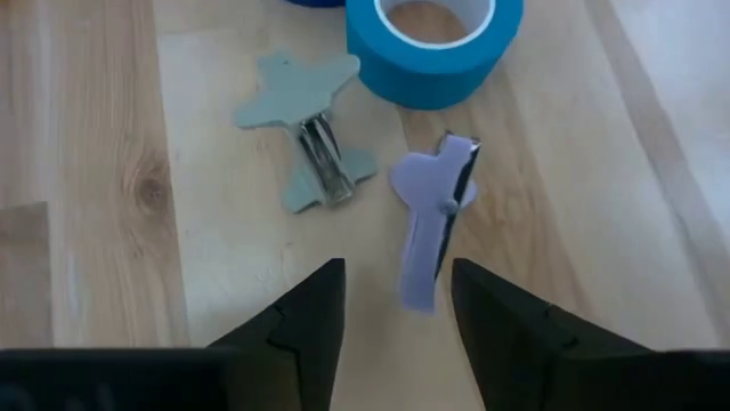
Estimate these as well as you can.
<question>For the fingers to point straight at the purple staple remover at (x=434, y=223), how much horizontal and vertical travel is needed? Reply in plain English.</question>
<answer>8 mm to the right and 17 mm up.</answer>
